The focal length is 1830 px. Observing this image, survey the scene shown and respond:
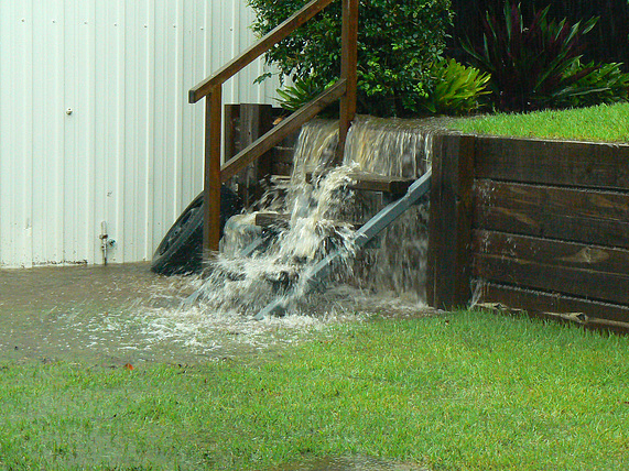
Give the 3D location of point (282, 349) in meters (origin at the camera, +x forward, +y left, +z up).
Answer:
(11.00, 0.19, -0.68)

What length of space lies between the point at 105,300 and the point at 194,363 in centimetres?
372

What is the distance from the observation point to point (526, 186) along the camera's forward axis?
12.4 m

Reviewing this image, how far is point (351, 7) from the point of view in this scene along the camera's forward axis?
15.3 metres

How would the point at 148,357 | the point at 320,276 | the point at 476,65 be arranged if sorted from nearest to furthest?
the point at 148,357
the point at 320,276
the point at 476,65

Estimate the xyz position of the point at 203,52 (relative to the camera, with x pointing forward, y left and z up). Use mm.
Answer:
(18297, 1111, 1831)

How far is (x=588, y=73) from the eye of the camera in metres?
18.0

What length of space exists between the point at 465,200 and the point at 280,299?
153cm

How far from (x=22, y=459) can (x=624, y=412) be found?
289 cm

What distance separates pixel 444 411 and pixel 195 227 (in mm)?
7902

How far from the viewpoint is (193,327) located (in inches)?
476

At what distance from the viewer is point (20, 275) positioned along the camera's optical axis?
1602cm

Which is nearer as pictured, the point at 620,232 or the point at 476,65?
the point at 620,232

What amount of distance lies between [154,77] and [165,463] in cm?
1074

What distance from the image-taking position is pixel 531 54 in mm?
18195

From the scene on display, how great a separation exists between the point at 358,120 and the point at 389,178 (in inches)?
82.3

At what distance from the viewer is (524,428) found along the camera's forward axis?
822 centimetres

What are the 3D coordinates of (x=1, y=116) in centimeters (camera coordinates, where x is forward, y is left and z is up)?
(1655, 283, 108)

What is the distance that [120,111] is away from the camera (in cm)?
1757

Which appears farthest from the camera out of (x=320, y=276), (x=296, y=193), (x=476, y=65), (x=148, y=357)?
(x=476, y=65)

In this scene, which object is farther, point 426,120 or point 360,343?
point 426,120

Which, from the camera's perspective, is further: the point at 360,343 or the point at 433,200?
the point at 433,200

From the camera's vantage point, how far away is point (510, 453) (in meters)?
7.58
